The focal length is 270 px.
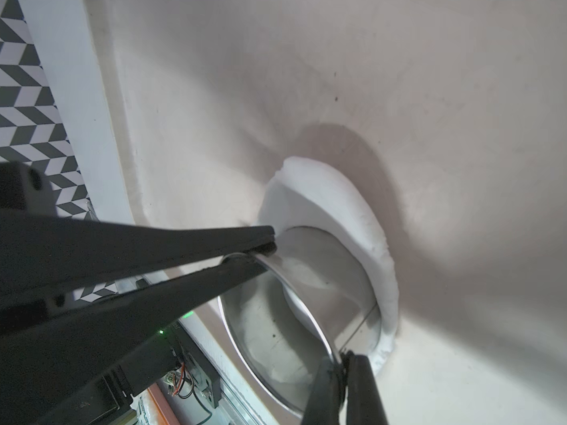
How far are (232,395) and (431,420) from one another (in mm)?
256

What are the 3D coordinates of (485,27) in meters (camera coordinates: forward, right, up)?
(0.058, 0.049, 0.042)

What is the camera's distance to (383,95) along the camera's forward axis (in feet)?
0.27

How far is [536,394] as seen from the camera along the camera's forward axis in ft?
0.27

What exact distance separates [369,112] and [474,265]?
5.8cm

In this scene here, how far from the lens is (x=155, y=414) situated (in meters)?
0.69

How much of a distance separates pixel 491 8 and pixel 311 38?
0.178 ft

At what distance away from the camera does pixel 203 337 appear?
327 mm

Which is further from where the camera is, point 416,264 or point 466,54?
point 416,264

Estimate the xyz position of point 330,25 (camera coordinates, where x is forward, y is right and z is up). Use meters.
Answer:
(0.087, 0.016, 0.058)

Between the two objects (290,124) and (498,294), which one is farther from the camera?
(290,124)

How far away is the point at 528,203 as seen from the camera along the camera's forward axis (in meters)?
0.06

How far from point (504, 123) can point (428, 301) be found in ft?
0.21

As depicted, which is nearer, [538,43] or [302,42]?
[538,43]

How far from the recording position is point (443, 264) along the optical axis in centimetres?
8.7

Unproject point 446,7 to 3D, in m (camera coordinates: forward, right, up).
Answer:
(0.062, 0.041, 0.049)

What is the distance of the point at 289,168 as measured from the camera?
114 mm

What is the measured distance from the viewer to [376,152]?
0.293ft

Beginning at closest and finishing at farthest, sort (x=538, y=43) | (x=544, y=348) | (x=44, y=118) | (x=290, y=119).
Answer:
(x=538, y=43), (x=544, y=348), (x=290, y=119), (x=44, y=118)

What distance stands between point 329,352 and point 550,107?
0.09m

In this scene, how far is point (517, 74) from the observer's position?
5.7 cm

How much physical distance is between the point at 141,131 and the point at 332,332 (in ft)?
0.67

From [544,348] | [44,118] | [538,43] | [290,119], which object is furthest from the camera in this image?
[44,118]
